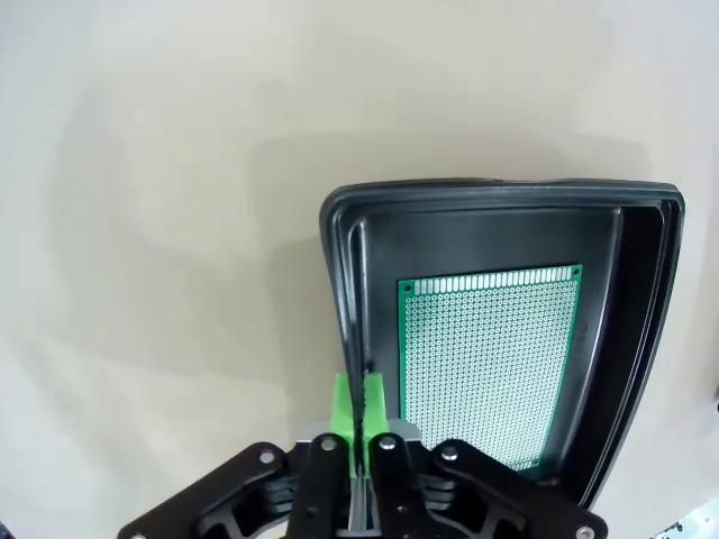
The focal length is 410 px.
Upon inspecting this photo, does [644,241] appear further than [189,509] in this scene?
Yes

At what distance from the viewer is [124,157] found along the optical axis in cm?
12.6

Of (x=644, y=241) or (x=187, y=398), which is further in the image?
(x=187, y=398)

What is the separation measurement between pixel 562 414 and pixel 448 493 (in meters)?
0.109

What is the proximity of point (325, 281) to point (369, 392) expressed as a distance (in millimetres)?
44

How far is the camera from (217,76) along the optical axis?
0.120m

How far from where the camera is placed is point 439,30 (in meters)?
0.121

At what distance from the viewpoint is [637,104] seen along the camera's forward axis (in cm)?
13.4

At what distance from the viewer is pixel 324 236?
10.4 cm

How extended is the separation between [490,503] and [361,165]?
11.1 cm

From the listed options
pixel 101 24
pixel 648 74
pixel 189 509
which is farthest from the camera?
pixel 648 74

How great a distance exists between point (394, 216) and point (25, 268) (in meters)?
0.160

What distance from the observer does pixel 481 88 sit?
12.9 centimetres

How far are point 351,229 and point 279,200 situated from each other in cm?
4.3

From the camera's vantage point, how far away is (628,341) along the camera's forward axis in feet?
0.464

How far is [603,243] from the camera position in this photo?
14.0 centimetres

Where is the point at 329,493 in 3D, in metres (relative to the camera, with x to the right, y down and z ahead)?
(-0.007, 0.052, 0.086)

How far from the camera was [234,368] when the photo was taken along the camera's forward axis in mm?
159

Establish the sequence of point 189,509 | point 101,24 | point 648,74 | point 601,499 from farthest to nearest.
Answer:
1. point 601,499
2. point 648,74
3. point 101,24
4. point 189,509

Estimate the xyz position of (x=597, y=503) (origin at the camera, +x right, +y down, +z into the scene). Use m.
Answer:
(0.176, 0.170, 0.229)

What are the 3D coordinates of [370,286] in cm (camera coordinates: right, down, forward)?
(0.3, 0.4, 13.9)

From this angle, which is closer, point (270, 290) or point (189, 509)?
point (189, 509)

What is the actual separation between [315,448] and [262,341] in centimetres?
6.2
